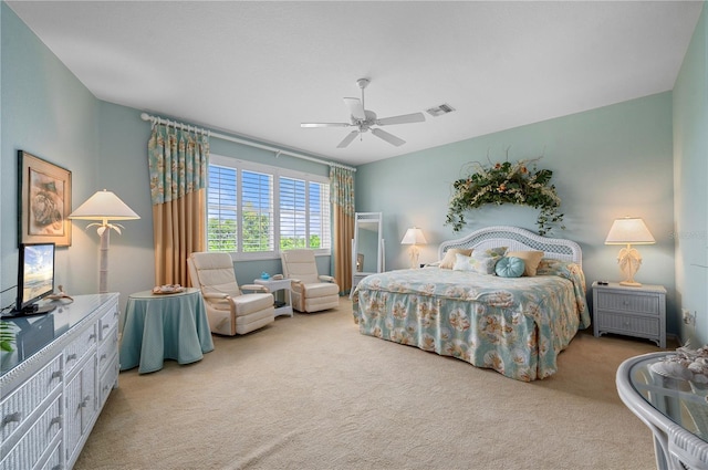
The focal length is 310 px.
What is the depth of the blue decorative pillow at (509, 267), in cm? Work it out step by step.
Edge pixels: (495, 267), (525, 267)
Real size ≈ 36.2 cm
Apparent size = 525 − 495 = 30 px
Distance = focal length × real size ÷ apparent size = 310 × 36.2 ÷ 30 = 374.1 cm
